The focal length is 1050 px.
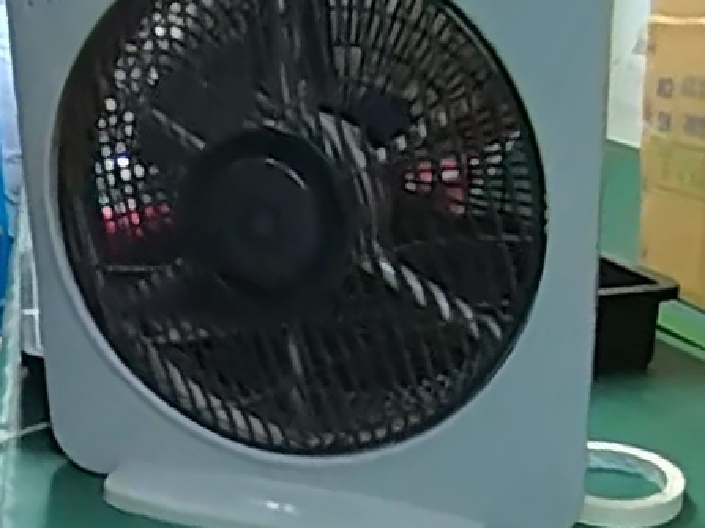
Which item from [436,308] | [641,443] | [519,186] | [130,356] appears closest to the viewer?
[519,186]

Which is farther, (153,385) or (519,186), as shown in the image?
(153,385)

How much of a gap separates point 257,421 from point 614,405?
1.007 ft

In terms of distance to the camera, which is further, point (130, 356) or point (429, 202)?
point (130, 356)

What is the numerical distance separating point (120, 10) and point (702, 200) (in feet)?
2.118

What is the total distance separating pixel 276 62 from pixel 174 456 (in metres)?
0.273

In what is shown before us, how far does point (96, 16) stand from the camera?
63.0 centimetres

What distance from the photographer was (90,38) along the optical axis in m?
0.633

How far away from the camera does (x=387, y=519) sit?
0.645 m

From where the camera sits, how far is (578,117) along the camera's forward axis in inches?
24.31

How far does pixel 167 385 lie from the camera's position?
0.685 metres

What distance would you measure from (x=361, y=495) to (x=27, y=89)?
330mm

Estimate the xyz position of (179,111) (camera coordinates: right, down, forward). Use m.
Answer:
(-0.104, -0.092, 0.630)

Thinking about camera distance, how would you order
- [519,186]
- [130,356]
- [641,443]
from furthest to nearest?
[641,443], [130,356], [519,186]

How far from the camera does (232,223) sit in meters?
0.634

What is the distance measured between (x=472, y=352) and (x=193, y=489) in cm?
21.2

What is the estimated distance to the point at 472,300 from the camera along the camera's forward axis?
1.988 feet

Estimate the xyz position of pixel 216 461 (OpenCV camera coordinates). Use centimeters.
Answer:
(-9.0, 13.0, 68.7)

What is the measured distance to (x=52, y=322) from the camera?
2.301 feet

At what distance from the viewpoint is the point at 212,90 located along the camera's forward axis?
61.4 centimetres

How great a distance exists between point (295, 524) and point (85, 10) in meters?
0.348

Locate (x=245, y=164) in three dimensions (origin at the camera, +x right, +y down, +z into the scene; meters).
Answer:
(-0.063, -0.058, 0.613)

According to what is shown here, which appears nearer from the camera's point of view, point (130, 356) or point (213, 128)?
point (213, 128)
